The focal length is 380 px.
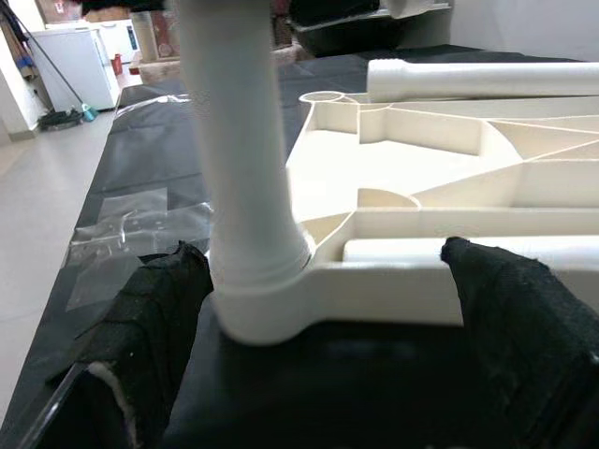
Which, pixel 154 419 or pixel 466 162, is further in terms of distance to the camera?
pixel 466 162

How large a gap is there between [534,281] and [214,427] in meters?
0.136

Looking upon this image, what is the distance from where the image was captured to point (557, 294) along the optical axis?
6.7 centimetres

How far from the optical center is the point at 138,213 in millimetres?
312

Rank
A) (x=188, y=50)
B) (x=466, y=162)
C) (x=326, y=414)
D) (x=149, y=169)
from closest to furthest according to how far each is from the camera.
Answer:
(x=188, y=50), (x=326, y=414), (x=466, y=162), (x=149, y=169)

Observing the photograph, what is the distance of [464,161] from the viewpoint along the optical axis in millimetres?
289

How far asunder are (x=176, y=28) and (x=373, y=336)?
154 mm

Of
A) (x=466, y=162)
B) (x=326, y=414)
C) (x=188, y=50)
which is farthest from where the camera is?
(x=466, y=162)

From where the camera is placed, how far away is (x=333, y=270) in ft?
0.567

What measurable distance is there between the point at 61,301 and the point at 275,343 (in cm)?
13.4

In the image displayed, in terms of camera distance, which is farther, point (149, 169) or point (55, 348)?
point (149, 169)

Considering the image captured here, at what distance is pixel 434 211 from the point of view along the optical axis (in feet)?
0.600

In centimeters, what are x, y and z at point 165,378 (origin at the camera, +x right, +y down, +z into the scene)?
(-2.6, 2.9, 7.5)

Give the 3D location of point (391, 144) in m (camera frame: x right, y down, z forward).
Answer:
(0.082, -0.076, 0.340)

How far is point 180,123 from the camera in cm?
53.3

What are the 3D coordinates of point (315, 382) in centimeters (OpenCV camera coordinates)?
(0.7, 6.8, 16.9)

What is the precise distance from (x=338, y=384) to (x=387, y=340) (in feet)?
0.109

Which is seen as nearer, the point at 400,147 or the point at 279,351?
the point at 279,351

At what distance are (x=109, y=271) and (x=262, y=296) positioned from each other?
132mm

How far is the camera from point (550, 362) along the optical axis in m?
0.063

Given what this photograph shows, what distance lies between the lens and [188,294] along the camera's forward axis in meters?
0.088

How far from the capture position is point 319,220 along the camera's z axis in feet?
0.639

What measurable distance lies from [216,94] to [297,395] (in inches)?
4.94
